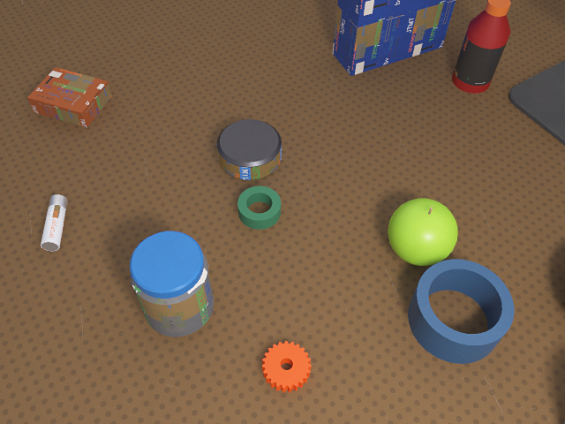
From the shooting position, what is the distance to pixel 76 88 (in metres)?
0.804

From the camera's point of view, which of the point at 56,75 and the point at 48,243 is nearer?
the point at 48,243

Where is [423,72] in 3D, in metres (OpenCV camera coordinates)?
(0.218, -0.216, 0.880)

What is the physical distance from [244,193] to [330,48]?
0.338 m

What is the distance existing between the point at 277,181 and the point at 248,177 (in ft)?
0.128

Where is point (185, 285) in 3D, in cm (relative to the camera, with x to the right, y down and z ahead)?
(-9.2, 7.0, 54.1)

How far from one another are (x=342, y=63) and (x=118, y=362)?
21.66 inches

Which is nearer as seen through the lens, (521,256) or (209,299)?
(209,299)

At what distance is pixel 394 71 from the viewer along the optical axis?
880 millimetres

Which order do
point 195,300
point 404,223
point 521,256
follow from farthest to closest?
point 521,256 → point 404,223 → point 195,300

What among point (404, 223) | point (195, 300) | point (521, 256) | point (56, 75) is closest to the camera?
point (195, 300)

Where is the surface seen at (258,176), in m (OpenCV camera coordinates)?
(-0.032, -0.047, 0.738)

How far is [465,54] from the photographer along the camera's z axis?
0.816m

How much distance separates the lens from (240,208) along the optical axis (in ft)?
2.285

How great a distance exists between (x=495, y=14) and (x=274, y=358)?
537mm

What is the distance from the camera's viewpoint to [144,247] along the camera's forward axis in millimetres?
564

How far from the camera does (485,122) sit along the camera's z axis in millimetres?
818

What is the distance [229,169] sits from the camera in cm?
73.7

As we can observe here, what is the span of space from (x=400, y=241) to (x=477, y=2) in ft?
1.890

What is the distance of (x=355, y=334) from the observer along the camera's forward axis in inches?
24.43

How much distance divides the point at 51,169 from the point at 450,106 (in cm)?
56.9

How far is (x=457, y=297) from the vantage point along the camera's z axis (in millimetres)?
649
